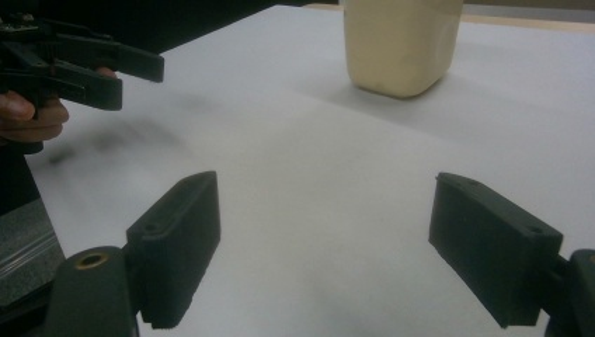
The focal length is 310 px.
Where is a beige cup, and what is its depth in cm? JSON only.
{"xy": [399, 31], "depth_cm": 24.2}
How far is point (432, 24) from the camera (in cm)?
23.9
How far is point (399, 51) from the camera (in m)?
0.252
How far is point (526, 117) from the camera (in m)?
0.240
